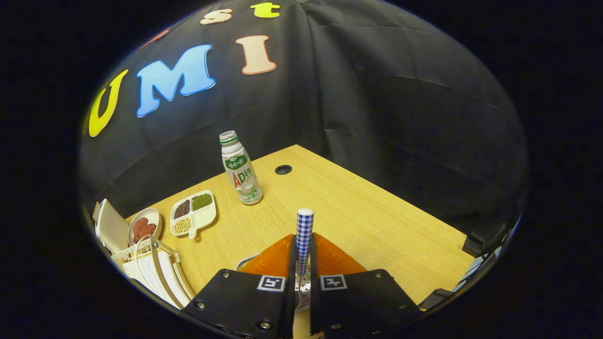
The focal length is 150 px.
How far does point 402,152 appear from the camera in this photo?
23.51 inches

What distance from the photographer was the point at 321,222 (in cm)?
30.7

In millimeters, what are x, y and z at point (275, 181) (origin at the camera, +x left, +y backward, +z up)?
(88, -450, -18)

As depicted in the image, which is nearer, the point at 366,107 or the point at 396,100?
the point at 396,100

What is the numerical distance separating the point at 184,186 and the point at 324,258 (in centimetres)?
66.8

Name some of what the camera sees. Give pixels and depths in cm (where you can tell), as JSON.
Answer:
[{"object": "orange plate", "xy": [278, 259], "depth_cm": 9.2}, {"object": "bottle", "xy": [241, 168], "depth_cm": 30.1}, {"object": "dish rack", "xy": [153, 271]}, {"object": "checked-handled perforated spoon", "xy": [305, 240], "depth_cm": 11.0}]

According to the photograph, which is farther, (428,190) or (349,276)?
(428,190)

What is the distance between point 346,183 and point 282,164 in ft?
0.776

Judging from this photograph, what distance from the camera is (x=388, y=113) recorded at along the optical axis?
1.788 feet

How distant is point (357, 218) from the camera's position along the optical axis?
30.6 cm

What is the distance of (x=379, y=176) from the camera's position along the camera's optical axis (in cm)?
75.0

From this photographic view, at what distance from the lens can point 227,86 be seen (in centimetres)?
46.5

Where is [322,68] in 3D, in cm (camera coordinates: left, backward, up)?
(-9.0, -59.3, 62.8)

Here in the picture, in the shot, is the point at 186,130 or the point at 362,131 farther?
the point at 362,131

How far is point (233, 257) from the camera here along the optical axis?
0.774 feet

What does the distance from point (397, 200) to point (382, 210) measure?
6.1cm

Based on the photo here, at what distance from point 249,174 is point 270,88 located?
518mm

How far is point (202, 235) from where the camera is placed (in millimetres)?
278
